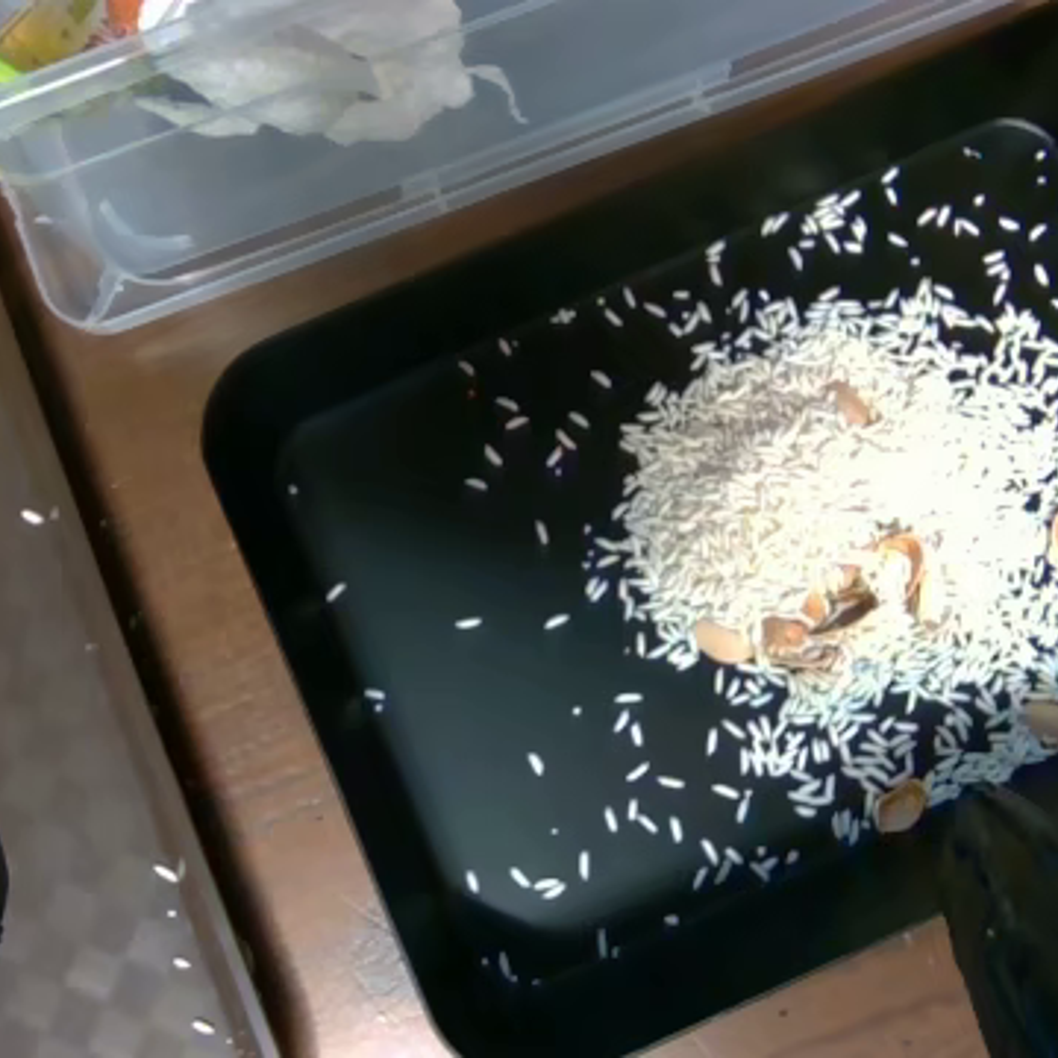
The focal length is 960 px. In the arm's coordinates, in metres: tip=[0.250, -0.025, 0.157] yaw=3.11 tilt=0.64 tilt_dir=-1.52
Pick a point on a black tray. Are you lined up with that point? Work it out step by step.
Black tray: pixel (348, 421)
Spot straight below the gripper: (490, 783)
Gap right in the image ~ -0.040 m
Gap up in the image ~ 0.100 m
Image right, in the arm's axes = (cos(yaw), sin(yaw)) = (cos(3.11), sin(3.11)) = (-1.000, 0.032)
Image up, in the arm's axes = (-sin(yaw), cos(yaw)) = (-0.032, -1.000)
Move = gap right * image right + gap up * image up = -0.040 * (-1.000, 0.032) + 0.100 * (-0.032, -1.000) = (0.037, -0.101) m
Goal = tip + move = (0.250, -0.025) + (0.037, -0.101) = (0.287, -0.126) m
Length of the move = sqrt(0.037**2 + (-0.101)**2) = 0.108 m
Lined up (within 0.02 m)? 0.108 >= 0.02, so no
